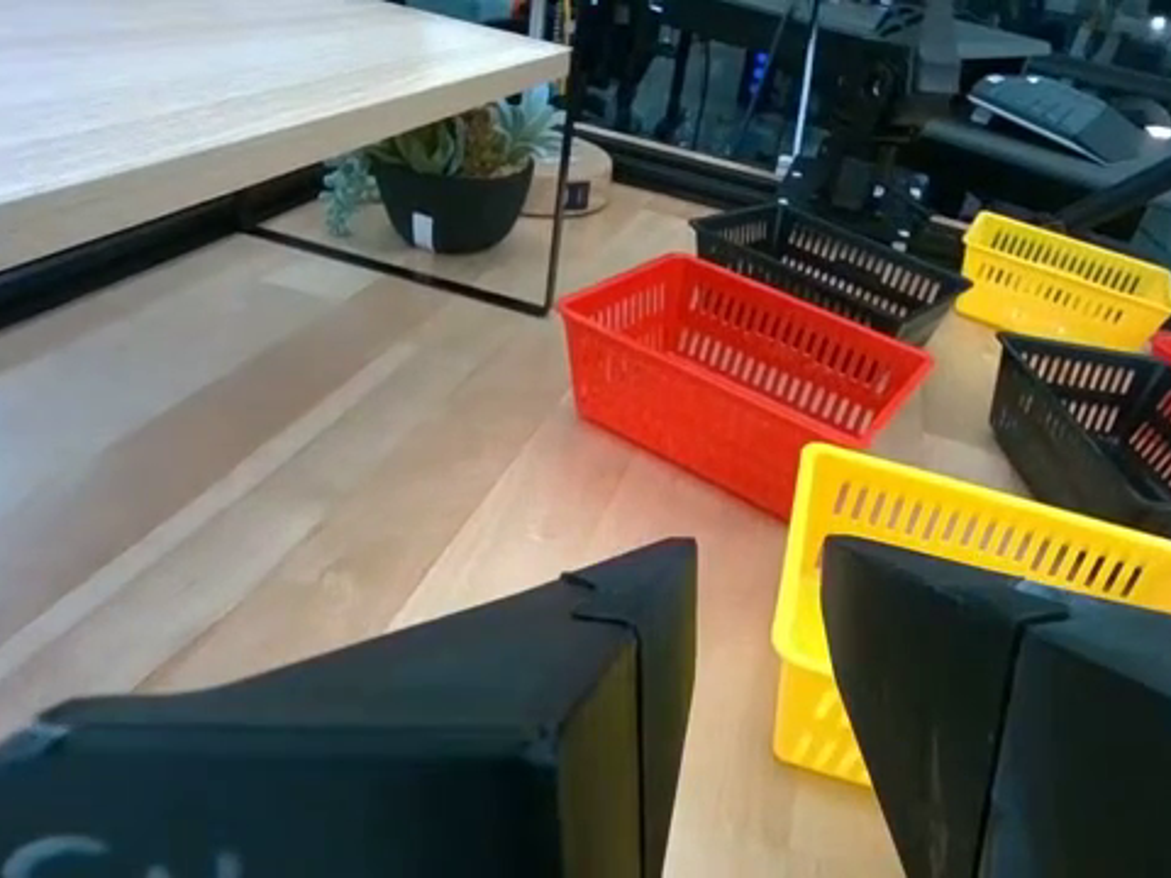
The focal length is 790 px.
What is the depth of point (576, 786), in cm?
4.3
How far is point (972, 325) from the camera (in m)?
0.631
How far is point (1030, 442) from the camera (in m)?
0.416
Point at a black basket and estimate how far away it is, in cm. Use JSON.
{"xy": [1111, 415], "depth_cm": 48.2}
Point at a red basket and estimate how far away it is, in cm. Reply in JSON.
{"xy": [694, 391], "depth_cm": 34.4}
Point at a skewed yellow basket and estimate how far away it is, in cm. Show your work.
Location: (1057, 289)
Edge pixels: (964, 260), (1162, 321)
Span in pixels = √((1162 − 964)² + (321 − 260)²) = 207 px
Real span ≈ 15.1 cm
Distance = focal length × real span / span in pixels = 790 × 15.1 / 207 = 57.6 cm
